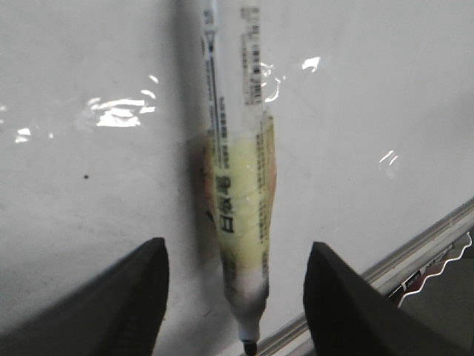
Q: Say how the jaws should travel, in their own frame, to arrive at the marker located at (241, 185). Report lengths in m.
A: right by 0.001; up by 0.030; back by 0.005
